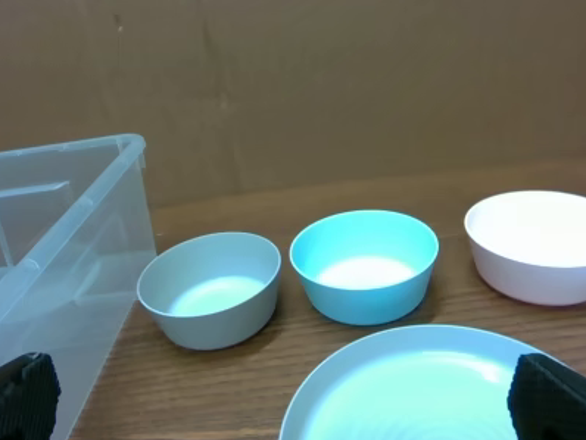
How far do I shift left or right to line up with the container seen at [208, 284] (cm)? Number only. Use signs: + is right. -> -6.6
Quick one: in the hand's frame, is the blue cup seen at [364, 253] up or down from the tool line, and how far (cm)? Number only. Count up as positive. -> -15.1
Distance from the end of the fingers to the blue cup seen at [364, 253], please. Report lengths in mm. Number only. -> 355
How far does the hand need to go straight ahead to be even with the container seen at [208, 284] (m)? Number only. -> 0.301
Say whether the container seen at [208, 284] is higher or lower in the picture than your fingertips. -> higher
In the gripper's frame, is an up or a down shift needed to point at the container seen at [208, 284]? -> down
